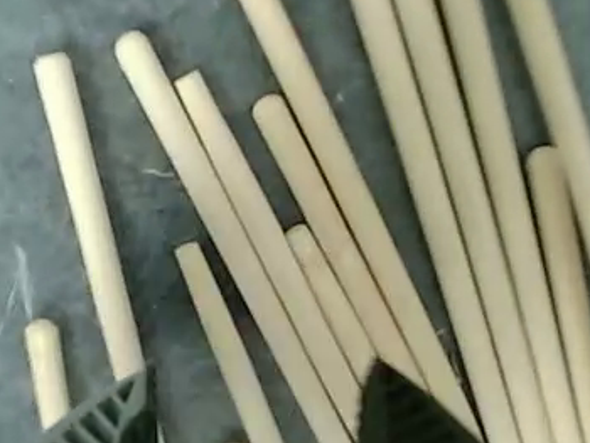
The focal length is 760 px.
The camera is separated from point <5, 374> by 13.3 cm.
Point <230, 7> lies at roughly 12.8 cm from the camera.
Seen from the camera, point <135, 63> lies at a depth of 12.4 cm.
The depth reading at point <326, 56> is 13.3 cm.
